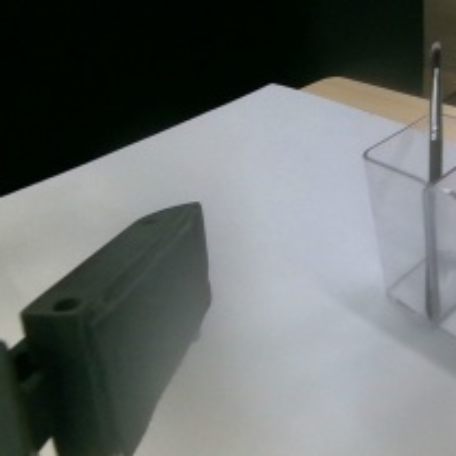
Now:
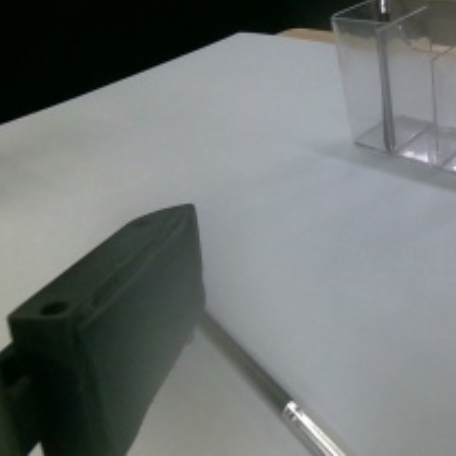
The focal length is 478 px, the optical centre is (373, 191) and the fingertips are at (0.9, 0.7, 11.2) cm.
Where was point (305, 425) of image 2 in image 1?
out of view
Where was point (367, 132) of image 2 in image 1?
[403, 276]
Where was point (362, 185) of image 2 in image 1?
[394, 379]
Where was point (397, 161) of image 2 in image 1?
[442, 337]
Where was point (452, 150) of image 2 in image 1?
out of view
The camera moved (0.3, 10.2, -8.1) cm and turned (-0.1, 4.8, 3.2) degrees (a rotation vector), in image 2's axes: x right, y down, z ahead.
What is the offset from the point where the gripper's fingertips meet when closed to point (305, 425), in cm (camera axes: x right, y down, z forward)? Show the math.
Match in image 1: out of view, so can't triangulate
Depth: about 19.1 cm
Right of the camera = (x - centre x) * depth / focal length = (305 - 373) * 19.1 / 478 = -2.7 cm
Down from the camera = (y - centre y) * depth / focal length = (425 - 191) * 19.1 / 478 = 9.4 cm
Offset = (right, down, depth) - fingertips = (-2.7, 9.4, 19.1) - (0.9, 0.7, 11.2) = (-3.6, 8.7, 7.9) cm
Between the fingers? no
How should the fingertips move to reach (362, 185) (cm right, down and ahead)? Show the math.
Match in image 1: (394, 379)
Lens distortion: small
Corrected for the turn = (394, 379) rotated by (0.1, -4.8, -3.2) degrees = (364, 377)
Disparity in y = 377 - 185 = 192 px
Pixels from centre = 377 - 191 = 186 px
Depth = (focal length * move down - pixels from centre * move ahead) / disparity = (478 * 10.2 - 186 * (-8.1)) / 192 = (4875.6 - (-1506.6)) / 192 = 6382.2 / 192 = 33.2 cm
Right of the camera = (x - centre x) * depth / focal length = (362 - 373) * 33.2 / 478 = -0.8 cm
Down from the camera = (y - centre y) * depth / focal length = (185 - 191) * 33.2 / 478 = -0.4 cm
Offset = (right, down, depth) - fingertips = (-0.8, -0.4, 33.2) - (0.9, 0.7, 11.2) = (-1.7, -1.1, 22.0) cm
Between the fingers? no
